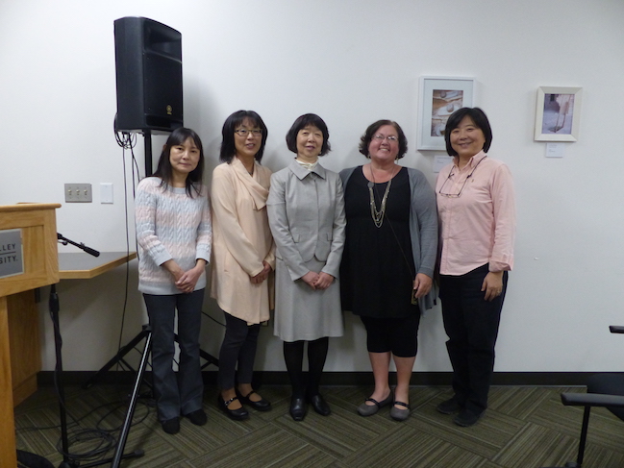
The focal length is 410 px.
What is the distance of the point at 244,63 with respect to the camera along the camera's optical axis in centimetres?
225

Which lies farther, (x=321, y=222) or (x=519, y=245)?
(x=519, y=245)

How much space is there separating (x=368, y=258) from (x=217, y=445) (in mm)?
1118

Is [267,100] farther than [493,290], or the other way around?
[267,100]

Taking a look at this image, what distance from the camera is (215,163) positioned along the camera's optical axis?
7.57 ft

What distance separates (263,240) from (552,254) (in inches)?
66.7

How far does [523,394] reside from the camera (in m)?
2.37

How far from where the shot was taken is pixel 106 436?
1.90 metres

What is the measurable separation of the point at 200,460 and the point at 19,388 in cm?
121

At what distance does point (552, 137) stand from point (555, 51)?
48 cm

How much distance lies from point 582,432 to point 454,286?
0.78 metres

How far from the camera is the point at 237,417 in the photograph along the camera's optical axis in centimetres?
205

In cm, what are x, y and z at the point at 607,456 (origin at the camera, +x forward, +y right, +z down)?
(180, 131, 99)

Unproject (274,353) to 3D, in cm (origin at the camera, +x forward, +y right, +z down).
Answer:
(242, -22, 71)

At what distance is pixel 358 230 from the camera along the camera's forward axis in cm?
204

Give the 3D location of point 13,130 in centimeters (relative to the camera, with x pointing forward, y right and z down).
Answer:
(227, -167, -58)

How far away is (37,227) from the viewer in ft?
4.40

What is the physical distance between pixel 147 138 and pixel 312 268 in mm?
1028

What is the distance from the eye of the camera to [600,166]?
92.1 inches

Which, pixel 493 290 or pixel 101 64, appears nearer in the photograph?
pixel 493 290

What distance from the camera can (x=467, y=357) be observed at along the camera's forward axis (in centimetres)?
205
